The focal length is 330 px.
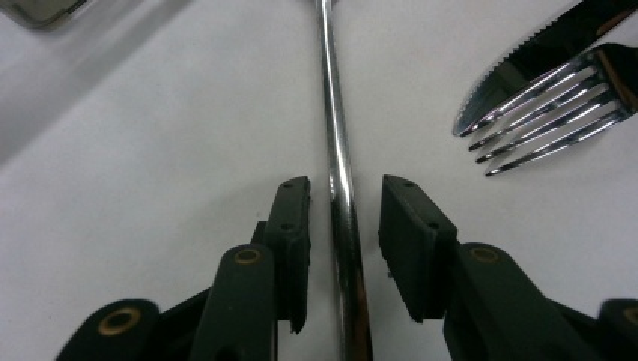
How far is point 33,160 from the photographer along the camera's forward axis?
0.108 metres

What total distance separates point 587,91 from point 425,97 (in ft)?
0.158

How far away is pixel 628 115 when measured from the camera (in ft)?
0.323

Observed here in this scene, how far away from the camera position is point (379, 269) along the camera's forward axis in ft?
0.357

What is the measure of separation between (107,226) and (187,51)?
65mm

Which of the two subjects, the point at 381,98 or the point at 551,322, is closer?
the point at 551,322

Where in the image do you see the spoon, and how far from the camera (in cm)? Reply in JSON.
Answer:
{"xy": [339, 181], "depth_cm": 10.9}

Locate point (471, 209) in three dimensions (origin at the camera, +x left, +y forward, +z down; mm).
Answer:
(-53, 112, 10)

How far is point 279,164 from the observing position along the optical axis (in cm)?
11.1

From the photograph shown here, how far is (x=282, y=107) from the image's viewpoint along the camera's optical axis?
0.372ft

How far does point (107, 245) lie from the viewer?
0.349 ft

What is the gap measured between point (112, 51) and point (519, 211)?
15.3 cm

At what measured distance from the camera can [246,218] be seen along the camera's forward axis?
0.357 feet

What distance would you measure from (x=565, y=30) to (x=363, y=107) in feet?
0.251

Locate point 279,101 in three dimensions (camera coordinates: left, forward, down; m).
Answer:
(0.013, 0.114, -0.027)

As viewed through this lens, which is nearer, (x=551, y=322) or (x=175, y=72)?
(x=551, y=322)

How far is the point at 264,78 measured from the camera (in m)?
0.114

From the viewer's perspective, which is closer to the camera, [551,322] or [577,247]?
[551,322]
